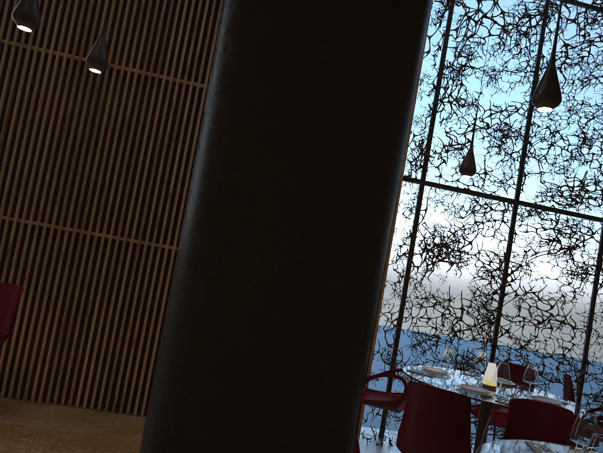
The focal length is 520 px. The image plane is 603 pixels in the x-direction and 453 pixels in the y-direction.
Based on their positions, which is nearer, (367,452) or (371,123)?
(371,123)

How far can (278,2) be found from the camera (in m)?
0.64

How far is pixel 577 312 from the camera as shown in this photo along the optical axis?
7.19 m

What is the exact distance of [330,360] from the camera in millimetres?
631

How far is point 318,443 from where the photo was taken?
0.63 m

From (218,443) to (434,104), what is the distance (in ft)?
22.6

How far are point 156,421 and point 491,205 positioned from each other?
23.0 feet

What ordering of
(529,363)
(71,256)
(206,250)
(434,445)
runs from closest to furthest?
(206,250)
(434,445)
(71,256)
(529,363)

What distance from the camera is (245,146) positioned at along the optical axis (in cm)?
63

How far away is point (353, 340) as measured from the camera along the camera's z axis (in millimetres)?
656

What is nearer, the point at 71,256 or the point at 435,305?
the point at 71,256

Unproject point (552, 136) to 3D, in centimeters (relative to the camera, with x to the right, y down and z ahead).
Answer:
(326, -135, 678)

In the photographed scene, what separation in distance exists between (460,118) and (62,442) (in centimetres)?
601

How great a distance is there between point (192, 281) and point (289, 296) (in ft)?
0.42

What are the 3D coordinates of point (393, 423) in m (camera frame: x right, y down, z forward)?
(1.19, 2.37, 6.77)

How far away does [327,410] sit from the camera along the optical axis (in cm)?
63

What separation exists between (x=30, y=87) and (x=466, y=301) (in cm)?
592

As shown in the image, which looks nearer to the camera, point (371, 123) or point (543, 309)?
point (371, 123)

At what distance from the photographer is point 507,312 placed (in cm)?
705

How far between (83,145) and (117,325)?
6.78 feet

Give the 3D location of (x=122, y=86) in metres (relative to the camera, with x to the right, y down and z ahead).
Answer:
(-2.06, -1.77, 6.01)

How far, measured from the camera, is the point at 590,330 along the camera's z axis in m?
7.18

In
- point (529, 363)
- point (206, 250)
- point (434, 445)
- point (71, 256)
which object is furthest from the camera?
point (529, 363)
